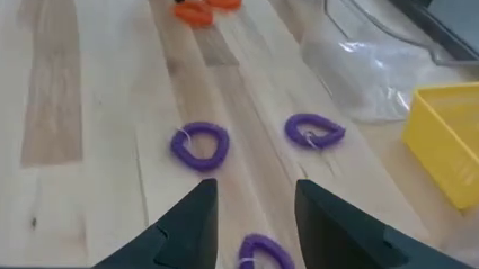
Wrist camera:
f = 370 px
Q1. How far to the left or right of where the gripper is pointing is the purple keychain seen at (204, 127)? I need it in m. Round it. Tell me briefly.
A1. Close to 0.03 m to the left.

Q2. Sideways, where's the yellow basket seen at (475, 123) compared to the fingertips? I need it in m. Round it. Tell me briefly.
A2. Looks like 0.25 m to the right.

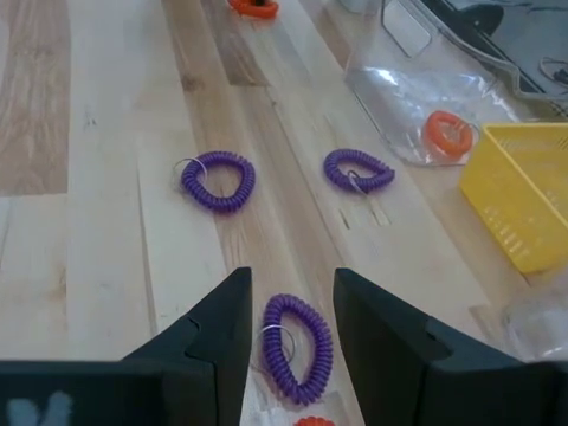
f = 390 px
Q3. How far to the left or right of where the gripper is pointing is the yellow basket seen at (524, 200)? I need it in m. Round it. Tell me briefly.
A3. Close to 0.17 m to the right.

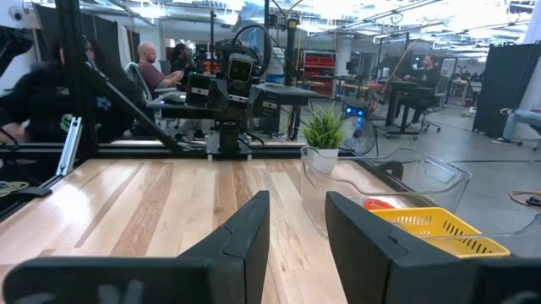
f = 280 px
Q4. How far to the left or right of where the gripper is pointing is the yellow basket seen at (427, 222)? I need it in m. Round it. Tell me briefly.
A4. Close to 0.22 m to the right.

